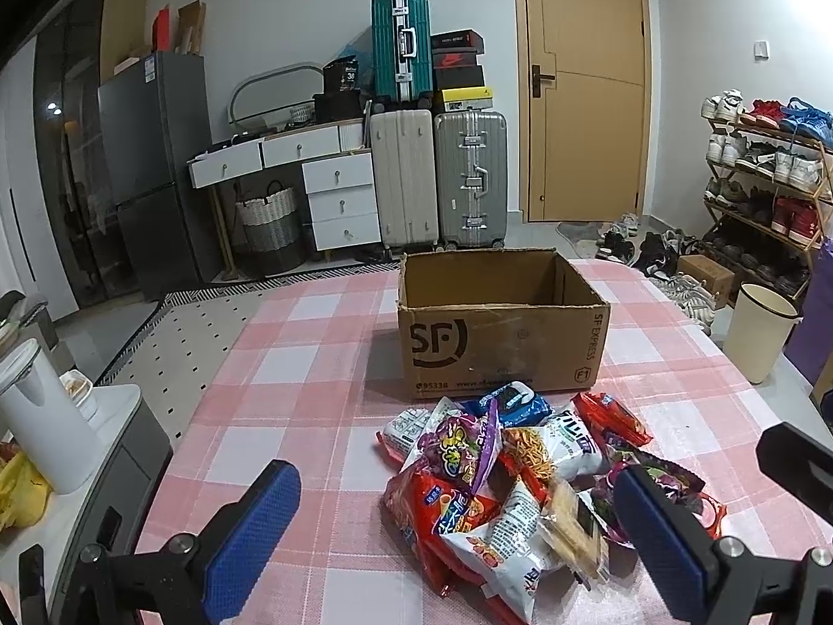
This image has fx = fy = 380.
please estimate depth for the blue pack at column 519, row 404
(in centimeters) 42.2 centimeters
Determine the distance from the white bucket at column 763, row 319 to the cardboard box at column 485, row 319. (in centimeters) 130.9 centimeters
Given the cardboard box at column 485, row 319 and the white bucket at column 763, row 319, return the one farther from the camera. The white bucket
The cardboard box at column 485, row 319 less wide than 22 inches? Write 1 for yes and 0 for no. 1
